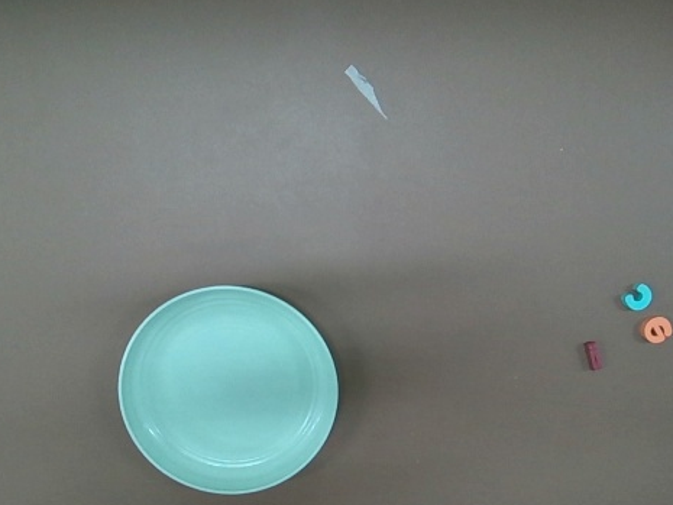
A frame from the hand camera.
[request] What is the depth value of the green plate?
A. 0.743 m
B. 0.522 m
[reply] B. 0.522 m
[request] For my lab report, what is the width of the green plate?
A. 0.060 m
B. 0.109 m
C. 0.033 m
D. 0.197 m
[reply] D. 0.197 m
